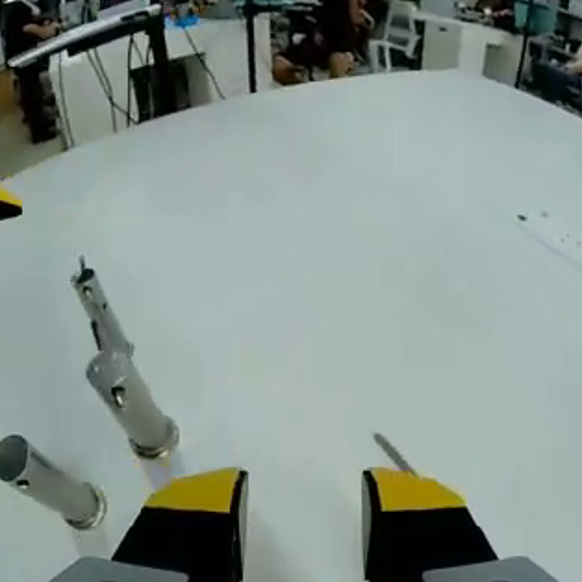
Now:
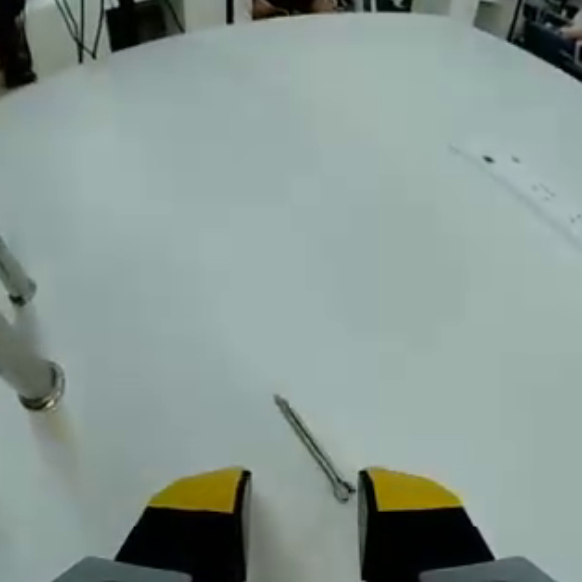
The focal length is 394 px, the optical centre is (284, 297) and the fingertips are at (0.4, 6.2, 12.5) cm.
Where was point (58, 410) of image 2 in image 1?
[169, 459]
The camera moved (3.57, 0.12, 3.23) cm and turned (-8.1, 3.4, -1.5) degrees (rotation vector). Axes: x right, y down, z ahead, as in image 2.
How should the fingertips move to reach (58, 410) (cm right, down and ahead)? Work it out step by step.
Same point in image 1: (169, 459)
Lens distortion: too large to triangulate
Depth by eye ≈ 15.3 cm
Right of the camera ≈ -10.3 cm
Down from the camera ≈ 5.2 cm
Offset = (right, down, depth) - fingertips = (-10.3, 5.2, 15.3) - (0.4, 6.2, 12.5) = (-10.7, -1.0, 2.8) cm
If I closed now, would that point be between the fingertips? no
